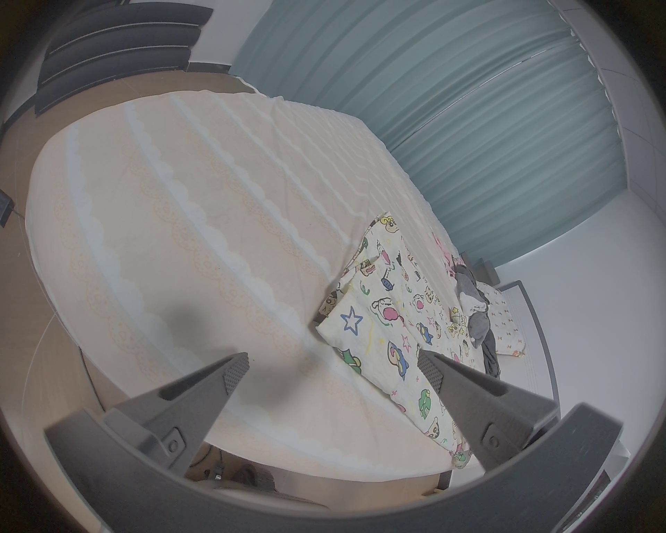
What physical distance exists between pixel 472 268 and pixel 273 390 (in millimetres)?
2236

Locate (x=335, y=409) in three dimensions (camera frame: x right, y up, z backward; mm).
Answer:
(3, -130, -137)

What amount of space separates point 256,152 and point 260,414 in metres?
0.288

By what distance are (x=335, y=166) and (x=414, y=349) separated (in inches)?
14.89

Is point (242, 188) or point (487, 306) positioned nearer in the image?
point (242, 188)

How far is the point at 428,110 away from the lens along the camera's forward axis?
3.128ft

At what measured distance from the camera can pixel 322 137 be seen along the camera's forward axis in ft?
1.298

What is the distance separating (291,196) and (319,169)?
0.126 meters

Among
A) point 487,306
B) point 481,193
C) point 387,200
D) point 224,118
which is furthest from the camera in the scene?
point 481,193

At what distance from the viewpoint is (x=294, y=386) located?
126 millimetres

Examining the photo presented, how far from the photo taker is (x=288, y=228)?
195mm

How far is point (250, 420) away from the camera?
0.311 ft

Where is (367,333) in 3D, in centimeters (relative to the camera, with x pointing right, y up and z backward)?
(3.5, -6.6, -16.8)

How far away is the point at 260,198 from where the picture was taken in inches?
7.25

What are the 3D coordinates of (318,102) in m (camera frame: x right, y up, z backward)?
(-0.105, 1.309, -1.126)

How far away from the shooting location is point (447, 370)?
6.2 centimetres

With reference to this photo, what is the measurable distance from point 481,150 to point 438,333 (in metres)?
1.531

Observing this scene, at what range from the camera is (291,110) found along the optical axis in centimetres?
36.1

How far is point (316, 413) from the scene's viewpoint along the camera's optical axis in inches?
4.93

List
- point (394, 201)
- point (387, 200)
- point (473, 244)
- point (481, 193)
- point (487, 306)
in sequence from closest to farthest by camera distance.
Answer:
point (387, 200) → point (394, 201) → point (487, 306) → point (481, 193) → point (473, 244)

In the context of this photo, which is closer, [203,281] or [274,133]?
[203,281]

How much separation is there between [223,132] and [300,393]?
1.027 ft

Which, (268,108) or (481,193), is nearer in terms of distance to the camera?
(268,108)
